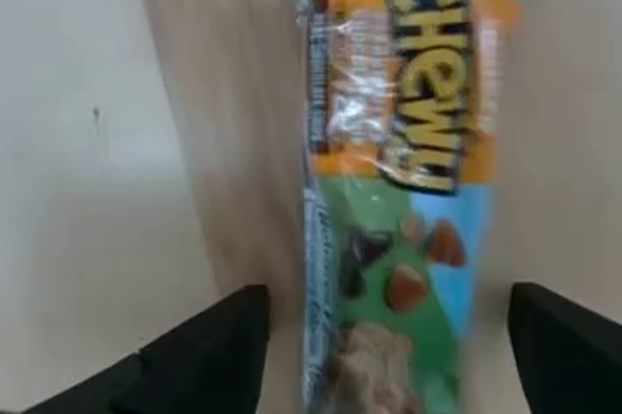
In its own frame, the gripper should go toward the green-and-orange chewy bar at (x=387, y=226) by 0.3 centimeters to the left and 2.3 centimeters up.
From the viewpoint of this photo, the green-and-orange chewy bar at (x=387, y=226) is 8.8 centimeters away.
